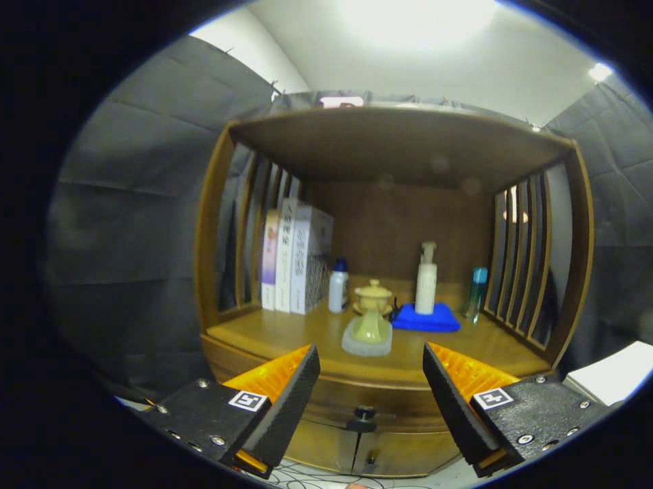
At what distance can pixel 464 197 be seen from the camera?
48.8 cm

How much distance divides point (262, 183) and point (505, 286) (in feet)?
1.86

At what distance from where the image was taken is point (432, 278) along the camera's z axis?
436 millimetres

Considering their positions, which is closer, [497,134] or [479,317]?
[497,134]

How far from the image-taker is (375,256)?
558 mm

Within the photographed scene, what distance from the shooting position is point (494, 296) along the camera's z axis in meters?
0.41

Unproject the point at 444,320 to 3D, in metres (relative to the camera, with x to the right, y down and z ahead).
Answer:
(0.221, 0.170, 0.360)

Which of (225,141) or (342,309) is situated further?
(342,309)

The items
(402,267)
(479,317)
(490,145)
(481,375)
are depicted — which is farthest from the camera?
(402,267)

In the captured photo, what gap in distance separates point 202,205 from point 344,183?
15.73 inches

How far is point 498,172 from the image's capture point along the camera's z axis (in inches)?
12.49

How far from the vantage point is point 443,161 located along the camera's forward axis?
1.140 feet

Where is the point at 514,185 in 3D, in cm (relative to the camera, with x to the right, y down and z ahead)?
(40.8, -16.4, 34.8)

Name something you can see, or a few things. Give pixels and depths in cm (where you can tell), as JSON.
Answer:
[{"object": "small pot", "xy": [372, 313], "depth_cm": 33.1}, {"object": "broad ceiling light", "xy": [418, 15]}, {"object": "drawer", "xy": [362, 397], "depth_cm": 20.9}, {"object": "pump bottle", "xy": [426, 280], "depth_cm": 43.8}, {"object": "blue cloth", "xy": [427, 318], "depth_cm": 38.1}, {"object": "wooden open-fronted cabinet", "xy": [396, 142], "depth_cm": 31.1}]

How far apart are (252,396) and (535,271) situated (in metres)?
0.44

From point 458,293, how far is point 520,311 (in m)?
0.22

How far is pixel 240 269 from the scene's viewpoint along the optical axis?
39.3 centimetres

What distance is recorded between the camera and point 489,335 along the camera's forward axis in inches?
11.90
